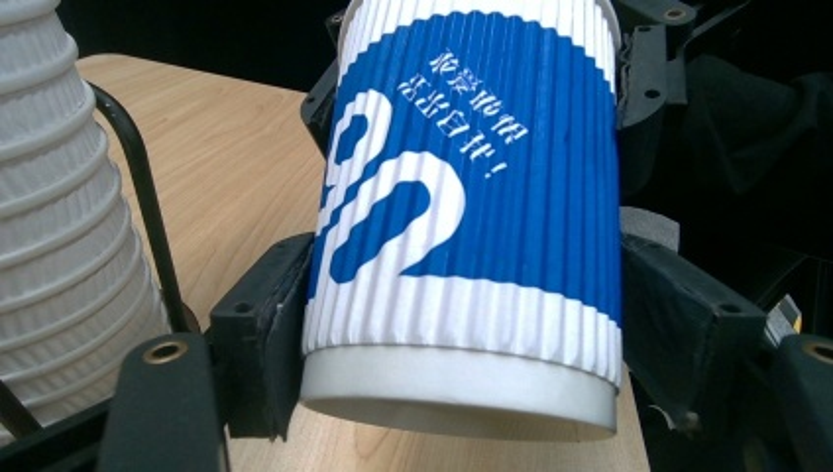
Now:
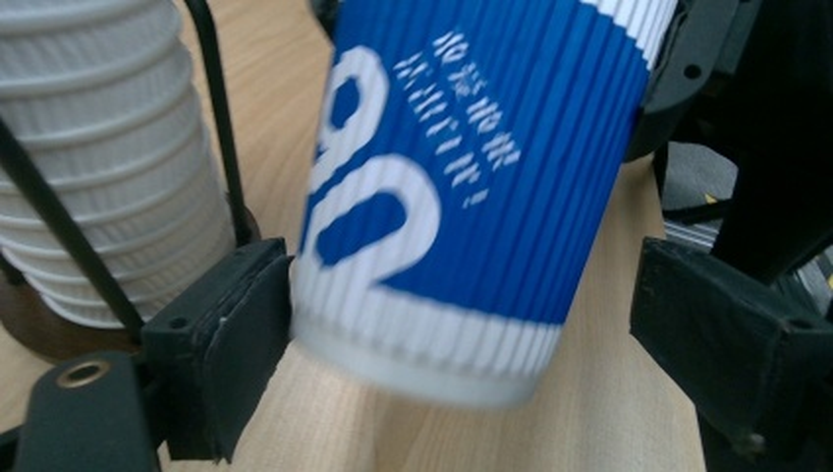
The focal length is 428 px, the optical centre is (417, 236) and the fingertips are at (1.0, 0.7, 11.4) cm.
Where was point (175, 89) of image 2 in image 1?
[105, 202]
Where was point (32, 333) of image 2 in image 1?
out of view
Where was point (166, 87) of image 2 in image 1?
[95, 202]
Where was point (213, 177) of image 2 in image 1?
[147, 280]
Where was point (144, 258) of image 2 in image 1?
[61, 379]
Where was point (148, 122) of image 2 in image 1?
[79, 237]
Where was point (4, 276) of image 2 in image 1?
out of view
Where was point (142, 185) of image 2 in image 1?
[71, 300]
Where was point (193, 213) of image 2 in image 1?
[127, 317]
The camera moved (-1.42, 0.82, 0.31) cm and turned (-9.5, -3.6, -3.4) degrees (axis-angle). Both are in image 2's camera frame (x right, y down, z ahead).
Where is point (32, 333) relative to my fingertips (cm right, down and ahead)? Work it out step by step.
In image 1: out of view, so can't triangulate
Depth by eye ≈ 16.9 cm
Right of the camera ≈ -15.4 cm
Down from the camera ≈ 3.9 cm
From the fingertips = (right, down, depth) − fingertips = (-15.4, 3.9, 16.9) − (1.0, 0.7, 11.4) = (-16.4, 3.2, 5.5) cm
Is that point where the fingertips would close? no
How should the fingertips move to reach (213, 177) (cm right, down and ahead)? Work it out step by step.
In image 1: (147, 280)
Lens distortion: small
Corrected for the turn = (147, 280) rotated by (9.5, 3.6, 3.4) degrees = (183, 194)
Disparity in x = 183 − 213 = -30 px
Pixels from centre = 183 − 417 = -234 px
Depth = (focal length × move right − pixels from centre × move ahead) ÷ disparity = (428 × (-1.42) − (-234) × 0.31) ÷ (-30) = (-607.76 − (-72.54)) ÷ (-30) = -535.22 ÷ (-30) = 17.8 cm
Right of the camera = (x − centre x) × depth ÷ focal length = (213 − 417) × 17.8 ÷ 428 = -8.5 cm
Down from the camera = (y − centre y) × depth ÷ focal length = (177 − 236) × 17.8 ÷ 428 = -2.5 cm
From the fingertips = (right, down, depth) − fingertips = (-8.5, -2.5, 17.8) − (1.0, 0.7, 11.4) = (-9.5, -3.2, 6.4) cm
Is that point where the fingertips would close? no
